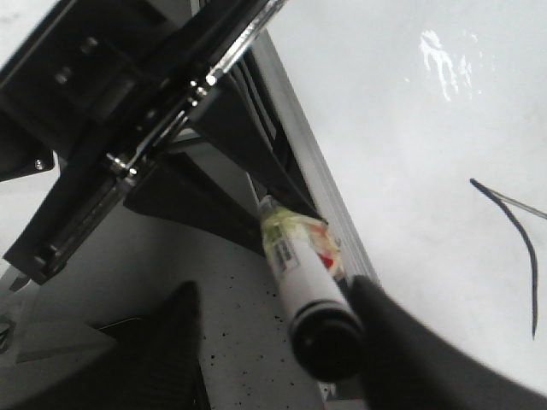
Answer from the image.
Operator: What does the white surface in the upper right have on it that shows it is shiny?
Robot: It has bright white streaks of reflected light near the top.
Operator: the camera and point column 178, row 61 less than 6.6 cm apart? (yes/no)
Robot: no
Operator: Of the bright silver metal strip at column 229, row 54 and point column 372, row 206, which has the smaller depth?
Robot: bright silver metal strip at column 229, row 54
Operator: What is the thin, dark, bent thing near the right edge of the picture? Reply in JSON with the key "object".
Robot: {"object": "cable or cord"}
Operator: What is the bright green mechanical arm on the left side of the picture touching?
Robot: The mechanical arm on the left is black, not green, and its tips are at a pale tube-shaped object.
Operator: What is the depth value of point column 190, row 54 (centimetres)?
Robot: 14.4
